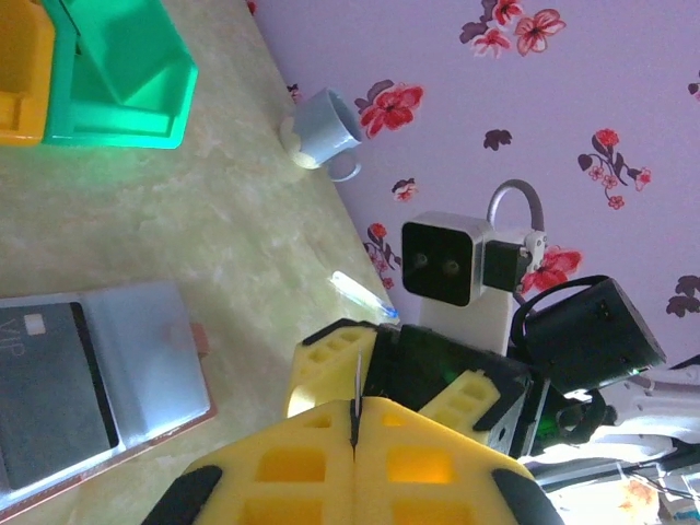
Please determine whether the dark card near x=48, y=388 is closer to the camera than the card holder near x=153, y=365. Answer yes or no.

Yes.

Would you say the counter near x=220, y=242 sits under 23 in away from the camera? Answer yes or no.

Yes.

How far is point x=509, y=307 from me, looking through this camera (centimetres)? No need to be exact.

21 cm.

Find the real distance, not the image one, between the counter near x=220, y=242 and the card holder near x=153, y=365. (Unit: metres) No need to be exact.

0.16 m.

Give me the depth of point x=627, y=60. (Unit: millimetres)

596 mm.

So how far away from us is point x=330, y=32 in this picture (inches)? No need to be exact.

29 in.

